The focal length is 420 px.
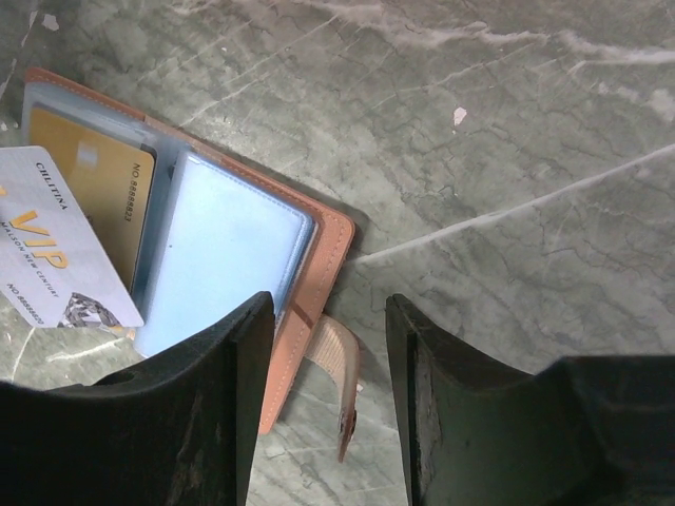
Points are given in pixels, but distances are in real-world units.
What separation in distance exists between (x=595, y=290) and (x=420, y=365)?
7.8 centimetres

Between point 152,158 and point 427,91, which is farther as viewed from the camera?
point 152,158

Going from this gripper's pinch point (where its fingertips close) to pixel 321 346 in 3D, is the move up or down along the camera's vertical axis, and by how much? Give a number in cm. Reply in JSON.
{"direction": "down", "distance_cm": 2.2}

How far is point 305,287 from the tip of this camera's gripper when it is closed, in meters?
0.01

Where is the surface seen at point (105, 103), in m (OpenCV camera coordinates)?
(-0.100, -0.061, 0.172)

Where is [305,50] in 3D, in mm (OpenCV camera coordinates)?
(-14, -69, 142)

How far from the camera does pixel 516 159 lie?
0.420ft

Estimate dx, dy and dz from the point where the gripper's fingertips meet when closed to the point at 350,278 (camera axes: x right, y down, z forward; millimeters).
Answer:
(5, -6, 7)

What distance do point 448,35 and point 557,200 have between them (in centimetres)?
6.1

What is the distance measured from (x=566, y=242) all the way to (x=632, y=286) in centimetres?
2.3

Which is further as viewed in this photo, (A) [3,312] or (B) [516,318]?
(A) [3,312]

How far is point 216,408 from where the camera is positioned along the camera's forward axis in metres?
0.09

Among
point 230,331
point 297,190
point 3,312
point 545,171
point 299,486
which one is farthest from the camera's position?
point 3,312

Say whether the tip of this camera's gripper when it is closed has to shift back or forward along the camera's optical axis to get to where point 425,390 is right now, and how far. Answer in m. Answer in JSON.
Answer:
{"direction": "back", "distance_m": 0.070}

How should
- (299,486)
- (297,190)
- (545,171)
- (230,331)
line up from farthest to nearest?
(299,486) → (297,190) → (545,171) → (230,331)

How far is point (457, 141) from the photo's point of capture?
13.3cm

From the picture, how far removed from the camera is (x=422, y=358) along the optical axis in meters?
0.09

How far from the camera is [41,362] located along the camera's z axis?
0.769 ft

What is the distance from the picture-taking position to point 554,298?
0.13 metres

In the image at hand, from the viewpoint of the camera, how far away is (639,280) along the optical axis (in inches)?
4.89

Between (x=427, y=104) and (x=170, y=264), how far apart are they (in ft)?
0.38

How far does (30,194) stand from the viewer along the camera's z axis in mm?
140

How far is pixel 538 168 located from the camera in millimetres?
126

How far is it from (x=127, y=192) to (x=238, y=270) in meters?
0.06

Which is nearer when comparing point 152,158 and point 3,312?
point 152,158

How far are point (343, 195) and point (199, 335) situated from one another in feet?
0.23

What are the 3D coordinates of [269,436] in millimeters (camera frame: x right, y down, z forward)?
(-35, 85, 189)
